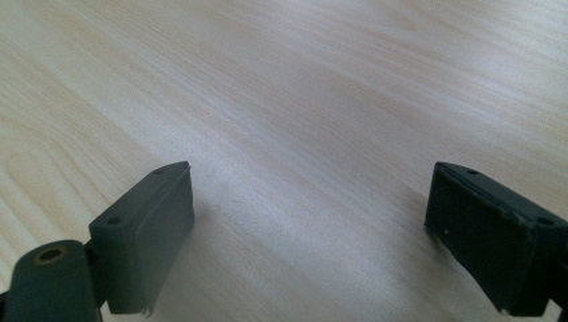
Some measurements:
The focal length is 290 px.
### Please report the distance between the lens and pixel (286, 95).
about 0.129 m

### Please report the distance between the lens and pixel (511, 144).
about 0.116 m

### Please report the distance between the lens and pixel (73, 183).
about 0.111 m

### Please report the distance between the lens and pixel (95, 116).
about 0.126 m

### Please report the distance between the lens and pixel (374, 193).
about 0.107 m

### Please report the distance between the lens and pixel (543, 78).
about 0.132 m

